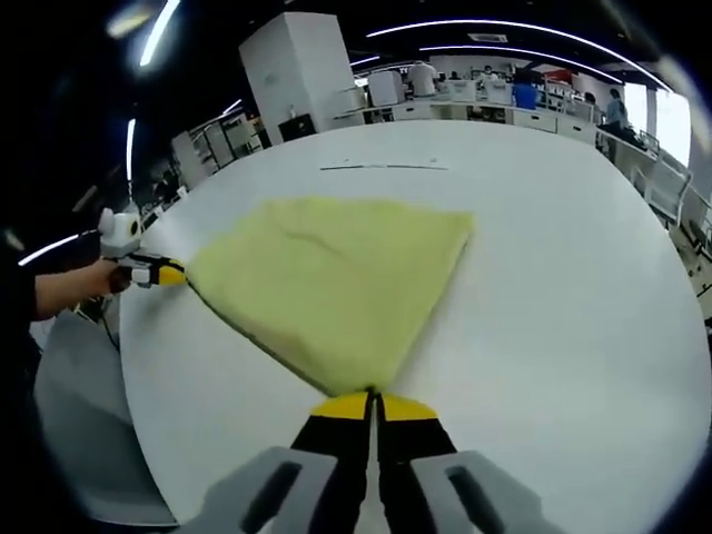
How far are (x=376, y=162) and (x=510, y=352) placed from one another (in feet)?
1.388

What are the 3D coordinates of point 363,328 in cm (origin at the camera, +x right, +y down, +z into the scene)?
(-0.4, 3.0, 15.5)

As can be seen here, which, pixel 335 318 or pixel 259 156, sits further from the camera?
pixel 259 156

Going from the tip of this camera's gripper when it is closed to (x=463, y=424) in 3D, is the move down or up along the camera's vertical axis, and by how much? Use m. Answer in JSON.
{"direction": "down", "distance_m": 0.022}

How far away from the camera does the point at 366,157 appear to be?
47.5 centimetres

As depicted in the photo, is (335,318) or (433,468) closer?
(433,468)

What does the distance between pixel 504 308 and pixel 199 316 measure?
1.000 feet

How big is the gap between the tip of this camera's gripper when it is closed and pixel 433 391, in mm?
28

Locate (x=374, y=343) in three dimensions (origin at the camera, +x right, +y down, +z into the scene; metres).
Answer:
(0.004, 0.038, 0.146)

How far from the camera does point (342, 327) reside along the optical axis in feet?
0.521

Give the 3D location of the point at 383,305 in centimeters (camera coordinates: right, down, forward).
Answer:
(1.0, 1.5, 16.5)

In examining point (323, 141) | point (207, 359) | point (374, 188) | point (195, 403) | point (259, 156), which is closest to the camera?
point (195, 403)

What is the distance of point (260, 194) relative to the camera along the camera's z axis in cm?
48.3

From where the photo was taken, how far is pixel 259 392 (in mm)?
145

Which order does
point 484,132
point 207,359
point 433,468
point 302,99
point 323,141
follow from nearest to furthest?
point 433,468, point 207,359, point 484,132, point 323,141, point 302,99

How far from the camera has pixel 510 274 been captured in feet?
0.556

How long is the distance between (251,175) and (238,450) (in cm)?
85.9

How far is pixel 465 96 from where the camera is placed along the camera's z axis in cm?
144.8

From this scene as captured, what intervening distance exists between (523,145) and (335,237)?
1.815 ft

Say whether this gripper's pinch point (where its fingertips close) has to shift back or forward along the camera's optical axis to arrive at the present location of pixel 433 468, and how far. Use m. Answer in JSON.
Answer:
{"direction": "back", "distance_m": 0.078}

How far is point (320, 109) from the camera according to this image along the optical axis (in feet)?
7.015

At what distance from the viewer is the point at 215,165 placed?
4.485 meters

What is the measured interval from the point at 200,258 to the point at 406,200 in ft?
1.073

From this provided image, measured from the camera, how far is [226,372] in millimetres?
161

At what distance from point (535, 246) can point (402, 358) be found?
0.558ft

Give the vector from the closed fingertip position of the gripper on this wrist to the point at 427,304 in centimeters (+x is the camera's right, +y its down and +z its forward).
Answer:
(3.0, -4.1, 3.3)
